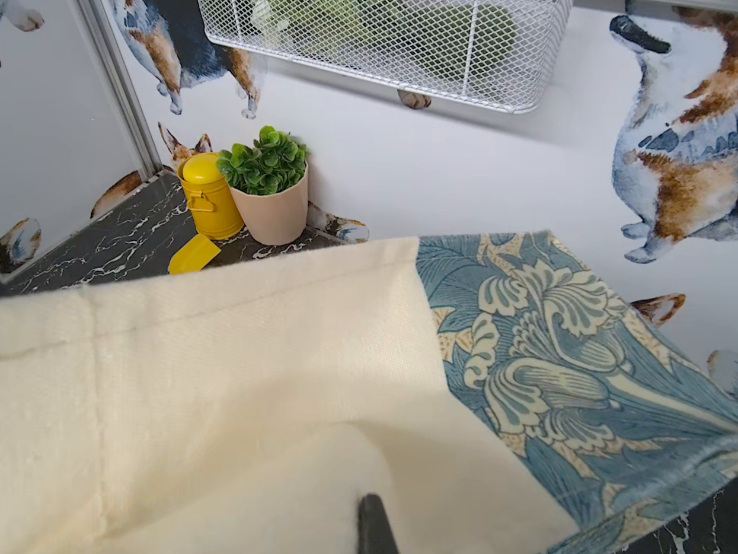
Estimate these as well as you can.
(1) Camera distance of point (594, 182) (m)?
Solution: around 0.498 m
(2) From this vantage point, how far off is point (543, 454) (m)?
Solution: around 0.130 m
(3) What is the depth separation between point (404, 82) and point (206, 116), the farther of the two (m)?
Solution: around 0.336 m
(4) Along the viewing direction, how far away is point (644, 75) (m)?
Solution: around 0.417 m
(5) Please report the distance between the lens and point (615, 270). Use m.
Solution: around 0.547 m
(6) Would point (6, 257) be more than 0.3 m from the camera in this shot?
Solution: yep
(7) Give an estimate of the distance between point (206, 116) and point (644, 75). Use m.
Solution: around 0.675 m
